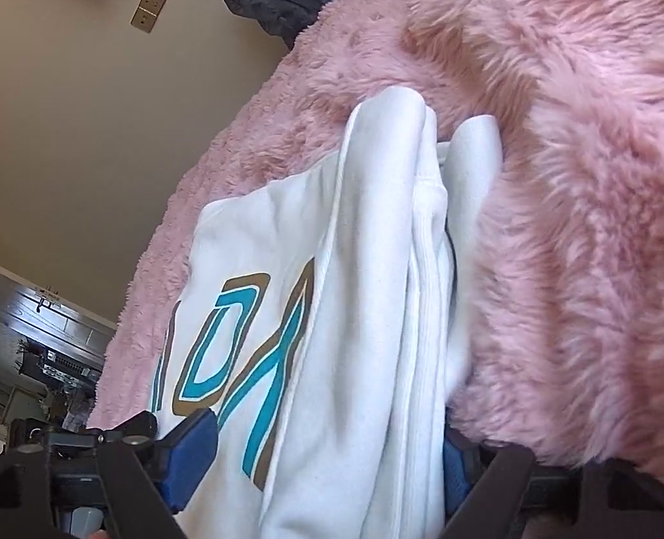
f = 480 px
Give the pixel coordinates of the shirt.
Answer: x=362, y=343
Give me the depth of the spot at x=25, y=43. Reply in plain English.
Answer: It's 1.6 meters away.
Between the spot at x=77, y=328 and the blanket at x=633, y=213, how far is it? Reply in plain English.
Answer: Straight line: 3.3 meters.
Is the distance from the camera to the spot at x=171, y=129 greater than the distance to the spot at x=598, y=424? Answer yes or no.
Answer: Yes.
